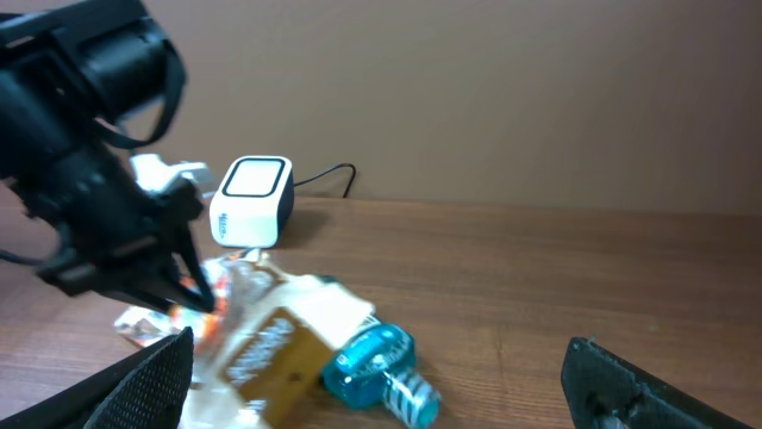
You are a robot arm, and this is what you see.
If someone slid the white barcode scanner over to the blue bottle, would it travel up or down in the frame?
down

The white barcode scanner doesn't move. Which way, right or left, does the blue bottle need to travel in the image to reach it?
left

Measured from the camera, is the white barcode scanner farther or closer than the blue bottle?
farther

